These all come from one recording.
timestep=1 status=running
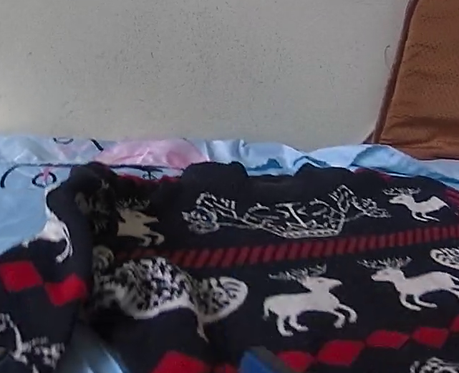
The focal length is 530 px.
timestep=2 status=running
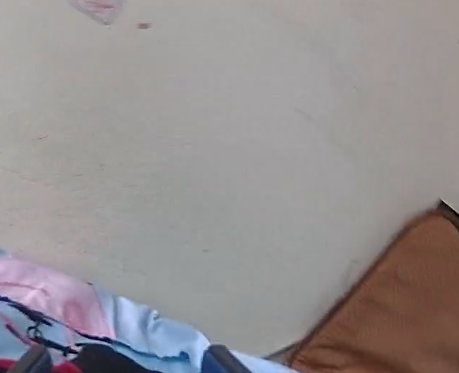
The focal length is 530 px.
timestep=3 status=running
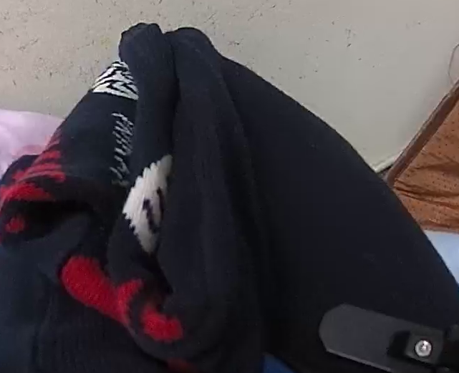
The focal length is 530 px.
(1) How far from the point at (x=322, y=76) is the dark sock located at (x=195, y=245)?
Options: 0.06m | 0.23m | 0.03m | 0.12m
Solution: 0.23m
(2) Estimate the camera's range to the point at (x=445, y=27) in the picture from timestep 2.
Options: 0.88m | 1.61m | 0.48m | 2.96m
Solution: 0.48m
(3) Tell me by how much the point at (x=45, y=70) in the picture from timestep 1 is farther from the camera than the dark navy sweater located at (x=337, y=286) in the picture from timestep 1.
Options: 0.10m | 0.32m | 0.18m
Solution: 0.18m
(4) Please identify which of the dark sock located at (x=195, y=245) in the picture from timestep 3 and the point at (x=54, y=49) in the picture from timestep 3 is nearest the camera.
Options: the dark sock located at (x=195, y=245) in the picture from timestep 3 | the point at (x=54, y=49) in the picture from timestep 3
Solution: the dark sock located at (x=195, y=245) in the picture from timestep 3
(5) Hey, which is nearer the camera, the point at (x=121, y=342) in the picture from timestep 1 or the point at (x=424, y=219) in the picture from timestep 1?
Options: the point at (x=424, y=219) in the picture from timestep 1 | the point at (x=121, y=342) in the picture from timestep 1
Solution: the point at (x=121, y=342) in the picture from timestep 1
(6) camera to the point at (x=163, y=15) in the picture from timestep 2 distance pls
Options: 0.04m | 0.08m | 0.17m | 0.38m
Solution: 0.38m
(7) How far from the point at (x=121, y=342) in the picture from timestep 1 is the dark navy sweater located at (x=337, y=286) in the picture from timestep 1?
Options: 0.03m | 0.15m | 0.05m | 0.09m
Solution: 0.15m
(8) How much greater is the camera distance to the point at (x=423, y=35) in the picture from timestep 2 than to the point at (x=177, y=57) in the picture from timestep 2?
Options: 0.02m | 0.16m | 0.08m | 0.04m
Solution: 0.08m
